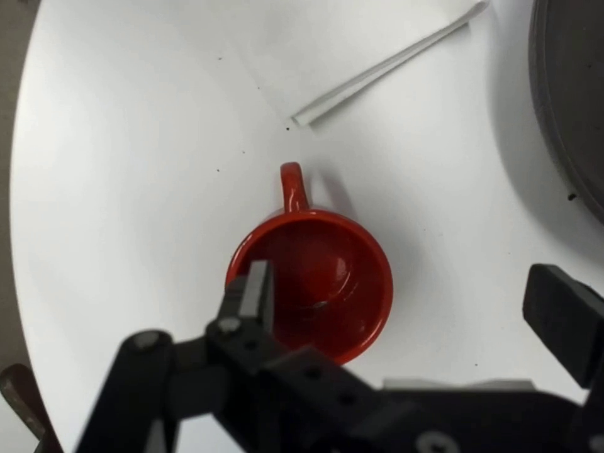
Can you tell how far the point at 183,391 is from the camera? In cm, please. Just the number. 10.9
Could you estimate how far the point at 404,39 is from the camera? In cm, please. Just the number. 29.0
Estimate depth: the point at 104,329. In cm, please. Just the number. 33.3
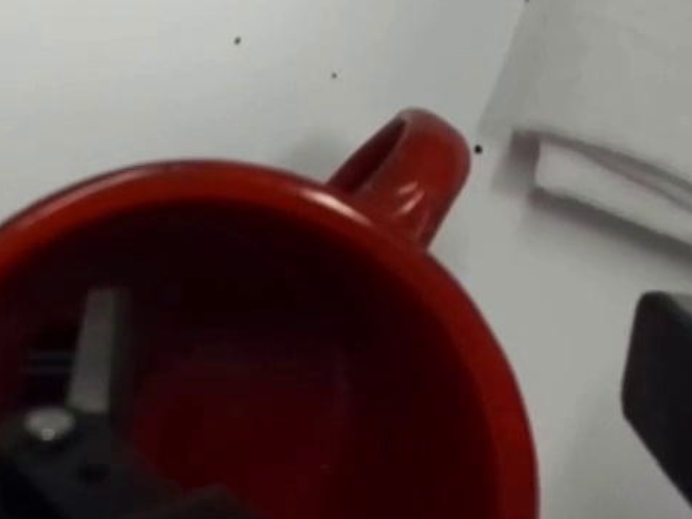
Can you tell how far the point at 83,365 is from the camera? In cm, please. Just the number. 13.2
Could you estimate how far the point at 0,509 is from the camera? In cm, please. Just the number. 11.0
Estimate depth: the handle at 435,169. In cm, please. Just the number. 18.4
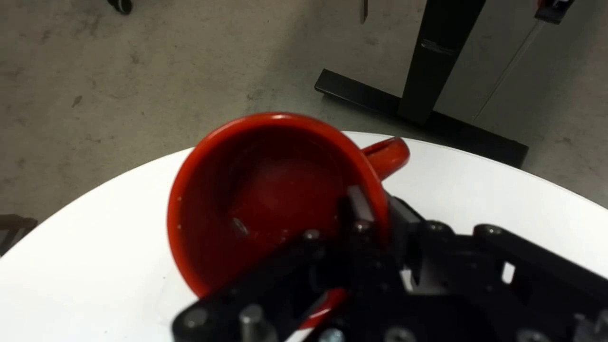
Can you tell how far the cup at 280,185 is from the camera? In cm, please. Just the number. 20.4
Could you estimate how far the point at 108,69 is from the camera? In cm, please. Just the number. 128.7
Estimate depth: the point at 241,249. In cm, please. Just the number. 19.8
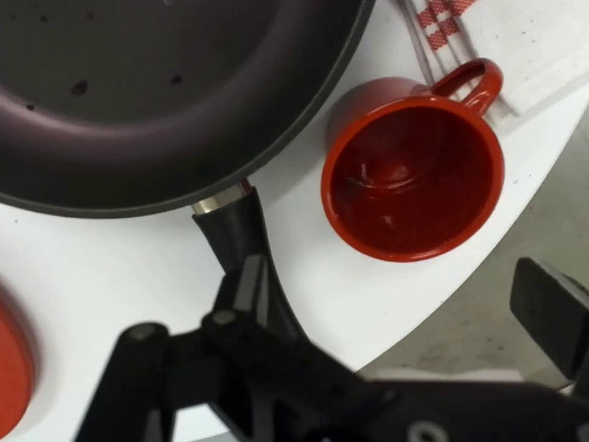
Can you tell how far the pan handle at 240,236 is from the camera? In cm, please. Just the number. 26.5
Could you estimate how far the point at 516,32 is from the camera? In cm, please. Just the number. 24.6
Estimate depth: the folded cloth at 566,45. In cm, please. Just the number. 24.9
